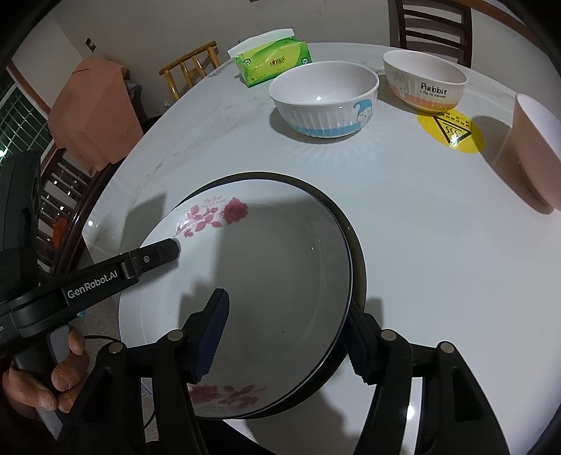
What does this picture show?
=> A black gripper holds a white plate with pink flowers tilted over a dark round dish on a white table, with several bowls and a tissue pack further back.
If I'm looking through this camera, how far away is the spot at pixel (286, 99)? (in mm) Roughly is fine.
=> 205 millimeters.
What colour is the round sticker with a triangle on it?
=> The round sticker is yellow with black markings.
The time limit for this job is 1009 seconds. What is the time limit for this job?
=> The time limit is 1009 seconds.
